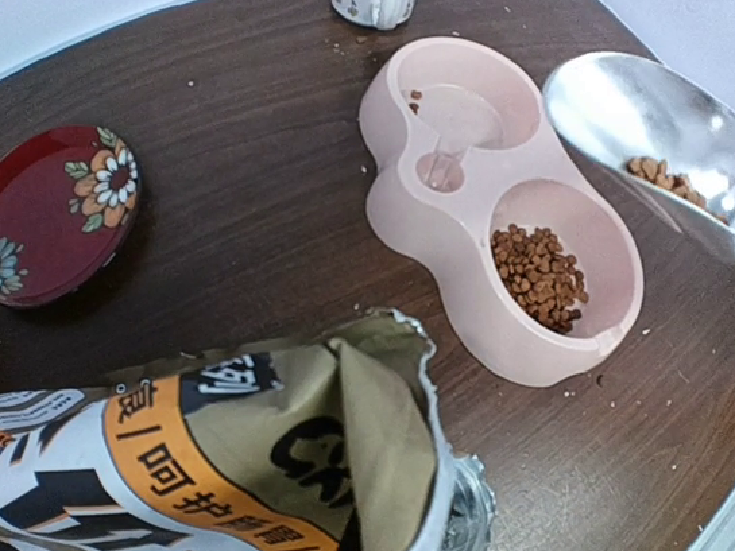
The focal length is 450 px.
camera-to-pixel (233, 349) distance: 28.2 cm
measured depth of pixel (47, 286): 26.6 cm
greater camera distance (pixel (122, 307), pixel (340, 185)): pixel (340, 185)
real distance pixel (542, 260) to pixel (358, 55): 25.8 cm
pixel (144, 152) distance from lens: 32.9 cm
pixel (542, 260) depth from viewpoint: 32.9 cm
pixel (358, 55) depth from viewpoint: 40.4 cm
